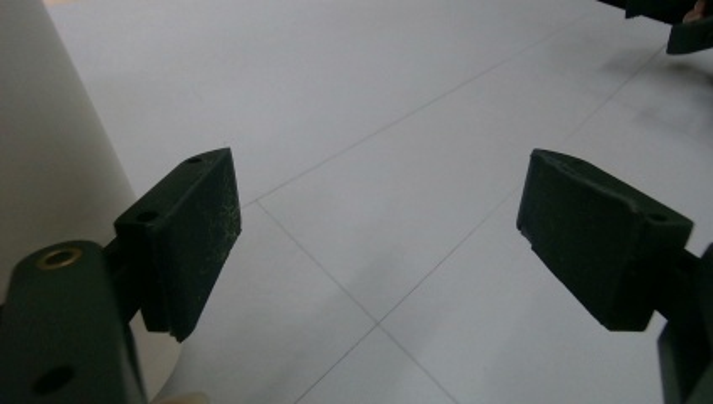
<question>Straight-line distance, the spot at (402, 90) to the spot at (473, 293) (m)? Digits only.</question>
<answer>0.176</answer>
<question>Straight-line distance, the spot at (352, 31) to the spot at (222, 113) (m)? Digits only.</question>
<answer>0.171</answer>
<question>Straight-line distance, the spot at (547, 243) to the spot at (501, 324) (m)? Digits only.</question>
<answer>0.087</answer>
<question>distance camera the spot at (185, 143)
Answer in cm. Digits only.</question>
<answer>22.0</answer>
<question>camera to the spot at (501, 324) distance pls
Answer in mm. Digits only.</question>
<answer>166</answer>
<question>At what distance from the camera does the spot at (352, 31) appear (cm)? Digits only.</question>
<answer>34.9</answer>
